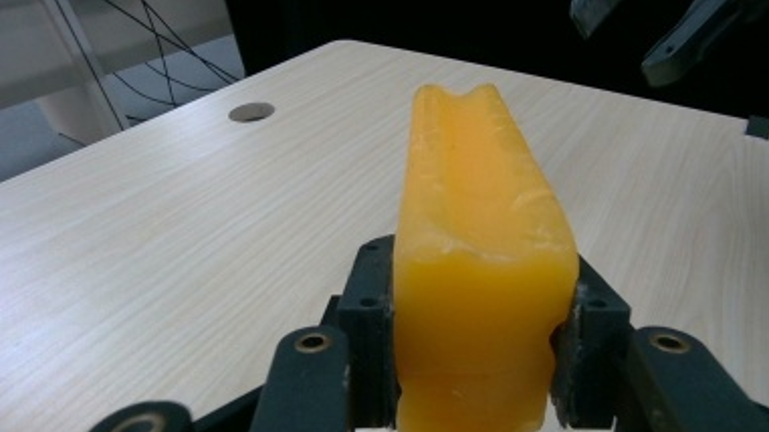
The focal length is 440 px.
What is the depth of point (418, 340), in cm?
7.7
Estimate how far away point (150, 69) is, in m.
1.579
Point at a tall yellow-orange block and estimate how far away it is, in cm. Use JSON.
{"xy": [485, 261], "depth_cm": 7.1}
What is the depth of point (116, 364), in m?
0.240
